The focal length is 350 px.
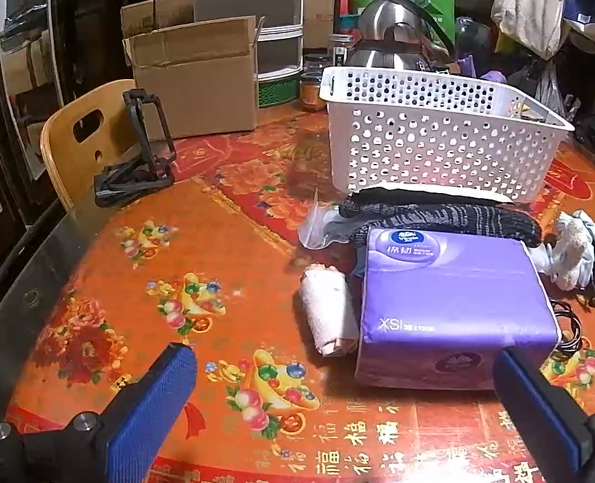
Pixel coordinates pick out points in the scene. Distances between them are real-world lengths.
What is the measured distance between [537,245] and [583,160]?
48.7 cm

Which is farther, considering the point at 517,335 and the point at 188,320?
the point at 188,320

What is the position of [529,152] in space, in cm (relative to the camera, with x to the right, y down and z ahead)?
(26.5, -10.5, 33.1)

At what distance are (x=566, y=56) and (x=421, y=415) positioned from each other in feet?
3.983

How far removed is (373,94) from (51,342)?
534mm

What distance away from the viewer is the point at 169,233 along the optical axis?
378 mm

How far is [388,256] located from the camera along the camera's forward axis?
21.9 cm

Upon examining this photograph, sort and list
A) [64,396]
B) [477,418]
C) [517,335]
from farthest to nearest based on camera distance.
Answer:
[64,396] > [477,418] > [517,335]

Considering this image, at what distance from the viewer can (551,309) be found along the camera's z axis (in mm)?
173

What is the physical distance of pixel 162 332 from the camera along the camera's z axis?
271mm

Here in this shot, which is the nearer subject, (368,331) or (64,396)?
(368,331)

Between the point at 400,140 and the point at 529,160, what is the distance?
164mm

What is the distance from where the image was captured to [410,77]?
0.485m

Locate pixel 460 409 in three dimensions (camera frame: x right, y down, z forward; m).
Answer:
(0.111, 0.119, 0.205)

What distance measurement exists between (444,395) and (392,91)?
0.449 metres

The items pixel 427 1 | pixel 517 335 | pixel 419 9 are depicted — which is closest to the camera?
pixel 517 335

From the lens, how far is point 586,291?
27.1 centimetres

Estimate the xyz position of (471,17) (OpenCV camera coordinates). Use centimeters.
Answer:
(64.5, -88.7, 103.4)

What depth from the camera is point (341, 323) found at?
23.9 centimetres

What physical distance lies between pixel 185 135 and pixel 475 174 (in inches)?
19.04

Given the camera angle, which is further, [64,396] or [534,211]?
[534,211]

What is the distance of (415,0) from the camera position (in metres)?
0.971

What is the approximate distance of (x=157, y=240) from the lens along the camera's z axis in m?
0.369
